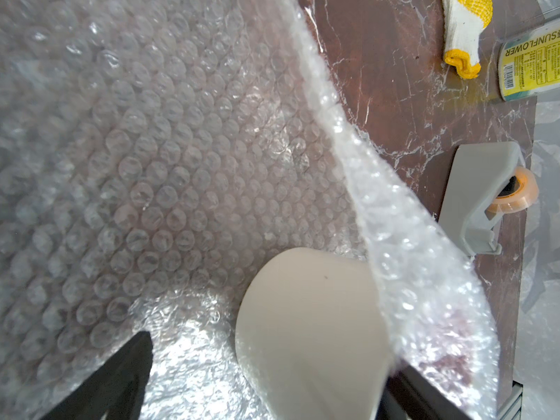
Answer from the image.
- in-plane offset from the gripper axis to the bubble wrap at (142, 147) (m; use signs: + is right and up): (-0.05, +0.06)
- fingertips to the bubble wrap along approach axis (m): 0.04
